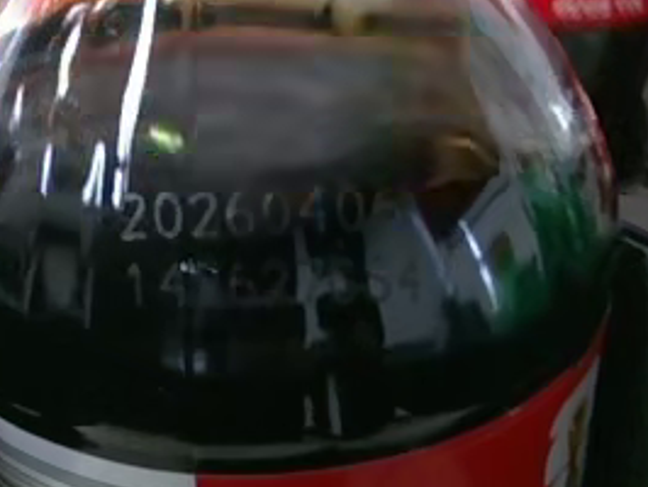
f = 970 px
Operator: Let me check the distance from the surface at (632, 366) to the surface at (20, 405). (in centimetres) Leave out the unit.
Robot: 5.0
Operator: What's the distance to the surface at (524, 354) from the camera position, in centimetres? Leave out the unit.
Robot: 7.2
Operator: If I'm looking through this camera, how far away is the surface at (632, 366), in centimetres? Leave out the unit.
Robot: 8.6
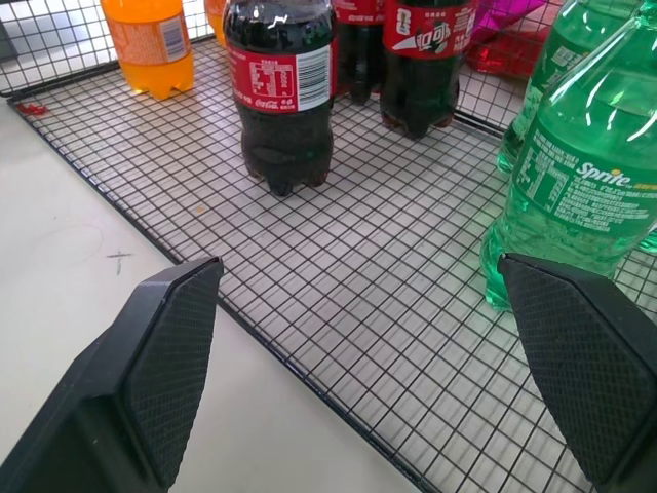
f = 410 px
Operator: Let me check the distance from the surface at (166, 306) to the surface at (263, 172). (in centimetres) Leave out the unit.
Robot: 20.4
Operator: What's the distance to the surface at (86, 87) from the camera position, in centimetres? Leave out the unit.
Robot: 37.4
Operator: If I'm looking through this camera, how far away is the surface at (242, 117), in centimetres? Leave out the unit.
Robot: 24.8
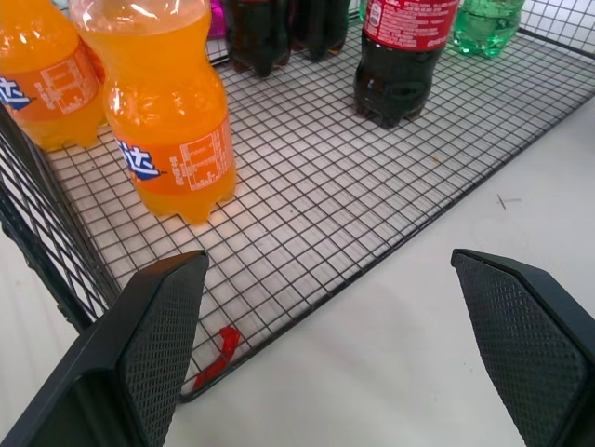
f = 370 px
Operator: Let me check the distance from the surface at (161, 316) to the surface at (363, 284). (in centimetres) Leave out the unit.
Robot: 14.9
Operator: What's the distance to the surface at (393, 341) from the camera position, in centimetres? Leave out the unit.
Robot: 18.5
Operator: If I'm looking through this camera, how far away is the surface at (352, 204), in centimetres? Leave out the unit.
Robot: 24.5
